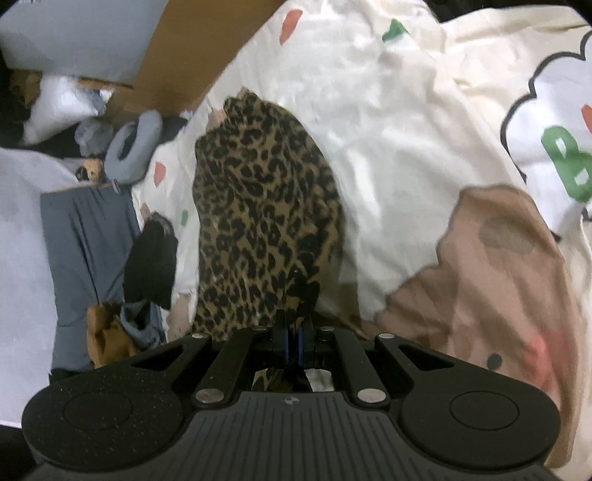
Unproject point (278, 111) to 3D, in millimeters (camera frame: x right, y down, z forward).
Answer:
(-19, -156, 281)

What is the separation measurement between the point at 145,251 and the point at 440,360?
2.374 feet

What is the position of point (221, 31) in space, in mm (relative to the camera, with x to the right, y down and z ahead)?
(-160, -473, 436)

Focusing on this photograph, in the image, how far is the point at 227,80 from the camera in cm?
47.7

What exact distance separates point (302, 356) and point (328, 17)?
359mm

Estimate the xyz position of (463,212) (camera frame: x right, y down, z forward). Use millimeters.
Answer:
(97, -23, 136)

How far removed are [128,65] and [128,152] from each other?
0.940 feet

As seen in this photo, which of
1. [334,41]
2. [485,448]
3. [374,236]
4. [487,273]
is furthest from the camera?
[334,41]

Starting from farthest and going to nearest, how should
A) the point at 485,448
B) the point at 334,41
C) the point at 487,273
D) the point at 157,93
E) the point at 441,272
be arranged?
the point at 157,93, the point at 334,41, the point at 441,272, the point at 487,273, the point at 485,448

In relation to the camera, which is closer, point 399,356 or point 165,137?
point 399,356

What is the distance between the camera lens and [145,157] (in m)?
0.714

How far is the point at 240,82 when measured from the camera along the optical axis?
1.400 ft

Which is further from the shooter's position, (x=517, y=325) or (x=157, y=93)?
(x=157, y=93)

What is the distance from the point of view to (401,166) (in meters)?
0.172

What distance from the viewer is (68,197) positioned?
73.4 cm

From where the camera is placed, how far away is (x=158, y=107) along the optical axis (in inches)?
29.42

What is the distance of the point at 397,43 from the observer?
0.167m

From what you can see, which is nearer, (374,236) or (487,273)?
(487,273)

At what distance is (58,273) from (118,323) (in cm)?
39.4

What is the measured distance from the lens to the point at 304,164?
0.242 meters

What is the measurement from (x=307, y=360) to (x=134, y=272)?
28.86 inches

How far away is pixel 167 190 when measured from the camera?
2.209 ft

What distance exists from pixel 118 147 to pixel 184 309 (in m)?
0.673
